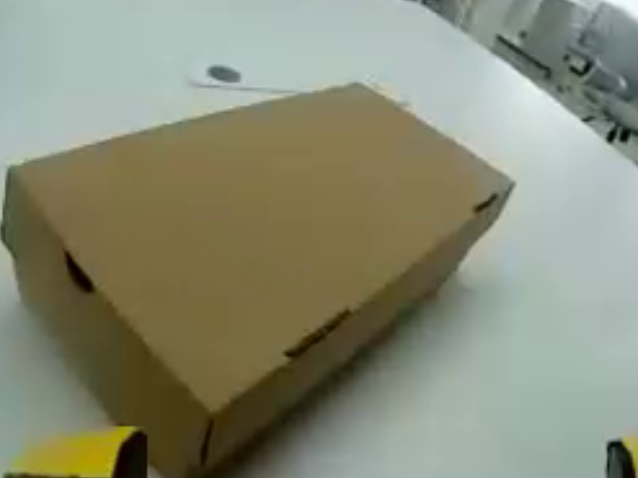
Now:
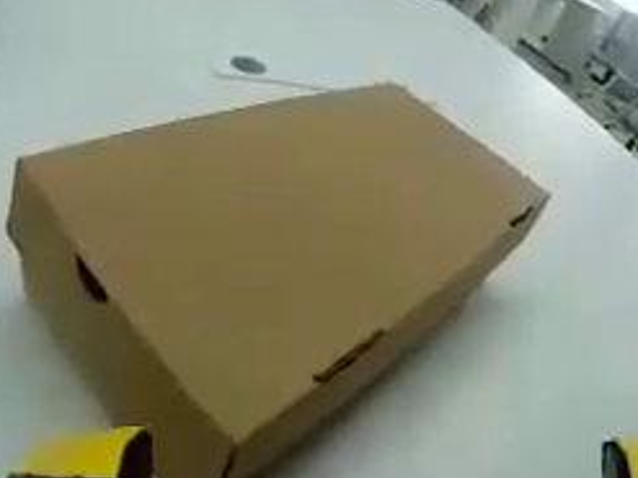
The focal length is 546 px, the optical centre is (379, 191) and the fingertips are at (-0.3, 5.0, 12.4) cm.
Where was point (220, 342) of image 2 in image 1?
[197, 321]
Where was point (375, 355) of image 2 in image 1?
[346, 334]
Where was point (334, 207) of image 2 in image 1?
[302, 199]
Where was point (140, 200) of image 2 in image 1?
[121, 198]
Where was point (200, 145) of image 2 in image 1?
[178, 150]
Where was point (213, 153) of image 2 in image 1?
[187, 154]
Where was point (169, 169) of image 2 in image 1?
[146, 169]
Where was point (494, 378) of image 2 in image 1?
[471, 359]
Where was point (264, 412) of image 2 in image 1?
[240, 384]
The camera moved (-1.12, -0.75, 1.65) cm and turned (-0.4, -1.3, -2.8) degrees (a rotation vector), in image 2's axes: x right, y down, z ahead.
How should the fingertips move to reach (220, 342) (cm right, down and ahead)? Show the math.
Same point in image 1: (197, 321)
Lens distortion: large, but it has little effect on this depth
Corrected for the turn = (197, 321) rotated by (0.4, 1.3, 2.8) degrees = (205, 307)
Parallax in y = 307 − 342 = -35 px
Pixels from centre = 307 − 191 = 116 px
Depth = (focal length × move down − pixels from centre × move ahead) ÷ parallax = (546 × (-0.75) − 116 × 1.65) ÷ (-35) = (-409.5 − 191.4) ÷ (-35) = -600.9 ÷ (-35) = 17.2 cm
Right of the camera ≈ -5.3 cm
Down from the camera ≈ 5.1 cm
From the fingertips = (right, down, depth) − fingertips = (-5.3, 5.1, 17.2) − (-0.3, 5.0, 12.4) = (-5.0, 0.1, 4.8) cm
Between the fingers? no
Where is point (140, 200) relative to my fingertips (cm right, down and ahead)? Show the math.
Same point in image 1: (121, 198)
Lens distortion: large, but it has little effect on this depth
Corrected for the turn = (121, 198) rotated by (0.4, 1.3, 2.8) degrees = (136, 182)
Parallax in y = 182 − 200 = -18 px
Pixels from centre = 182 − 191 = -9 px
Depth = (focal length × move down − pixels from centre × move ahead) ÷ parallax = (546 × (-0.75) − (-9) × 1.65) ÷ (-18) = (-409.5 − (-14.85)) ÷ (-18) = -394.65 ÷ (-18) = 21.9 cm
Right of the camera ≈ -10.3 cm
Down from the camera ≈ 0.4 cm
From the fingertips = (right, down, depth) − fingertips = (-10.3, 0.4, 21.9) − (-0.3, 5.0, 12.4) = (-10.0, -4.6, 9.5) cm
Between the fingers? no
